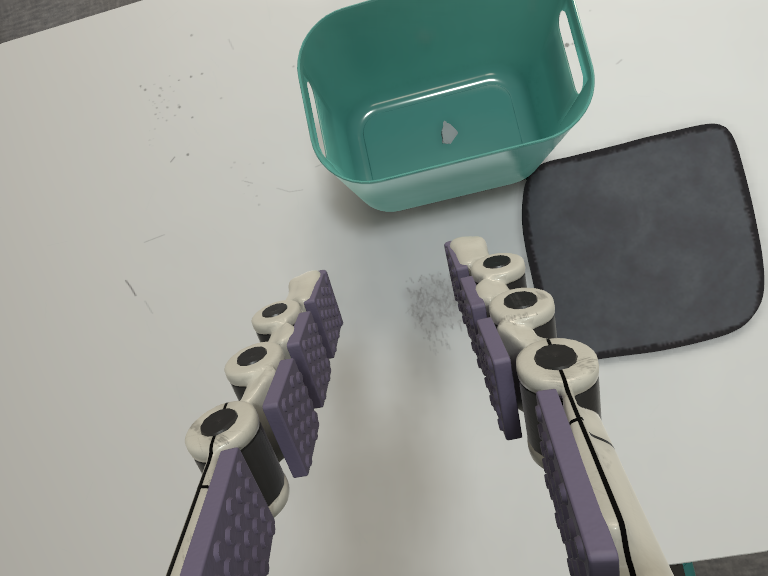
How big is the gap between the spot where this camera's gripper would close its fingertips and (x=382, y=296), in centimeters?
26.8

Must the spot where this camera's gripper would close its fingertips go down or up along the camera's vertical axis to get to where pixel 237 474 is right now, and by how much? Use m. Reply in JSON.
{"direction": "down", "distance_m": 0.028}

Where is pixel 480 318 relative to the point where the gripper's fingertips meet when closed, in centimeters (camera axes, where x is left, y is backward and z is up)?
(-2.2, 3.1, -0.1)

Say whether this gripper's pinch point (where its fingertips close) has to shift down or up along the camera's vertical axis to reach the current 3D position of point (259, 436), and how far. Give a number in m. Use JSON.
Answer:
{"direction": "down", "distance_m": 0.024}

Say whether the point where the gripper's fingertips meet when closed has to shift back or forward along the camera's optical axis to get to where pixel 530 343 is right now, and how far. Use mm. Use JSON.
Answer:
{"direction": "back", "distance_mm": 50}

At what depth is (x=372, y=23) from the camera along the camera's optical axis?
0.337 m

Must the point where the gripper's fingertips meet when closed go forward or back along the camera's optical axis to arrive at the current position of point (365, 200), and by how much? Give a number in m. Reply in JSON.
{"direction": "forward", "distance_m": 0.231}

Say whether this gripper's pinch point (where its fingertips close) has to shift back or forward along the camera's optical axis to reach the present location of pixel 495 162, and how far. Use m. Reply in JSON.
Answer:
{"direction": "forward", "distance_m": 0.171}

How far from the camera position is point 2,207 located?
1.563ft

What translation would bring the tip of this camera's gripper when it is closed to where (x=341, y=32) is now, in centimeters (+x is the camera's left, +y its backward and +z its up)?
(3.3, -18.9, 19.0)

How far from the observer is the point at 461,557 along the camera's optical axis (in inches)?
15.37

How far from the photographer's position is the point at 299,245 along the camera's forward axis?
0.432m

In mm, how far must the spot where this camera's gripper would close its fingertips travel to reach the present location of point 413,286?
266

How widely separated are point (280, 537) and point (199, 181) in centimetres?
33.2

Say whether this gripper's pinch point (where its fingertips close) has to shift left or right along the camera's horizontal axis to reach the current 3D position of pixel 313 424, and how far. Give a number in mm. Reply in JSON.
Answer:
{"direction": "left", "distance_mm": 21}

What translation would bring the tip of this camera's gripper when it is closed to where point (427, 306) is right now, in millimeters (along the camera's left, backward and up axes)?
(-35, -262, -9)

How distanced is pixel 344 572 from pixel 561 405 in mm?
396

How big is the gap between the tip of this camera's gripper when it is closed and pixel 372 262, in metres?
0.274

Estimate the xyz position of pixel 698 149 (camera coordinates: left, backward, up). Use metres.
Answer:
(-0.260, -0.391, 0.114)

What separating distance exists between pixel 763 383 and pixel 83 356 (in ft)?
1.937
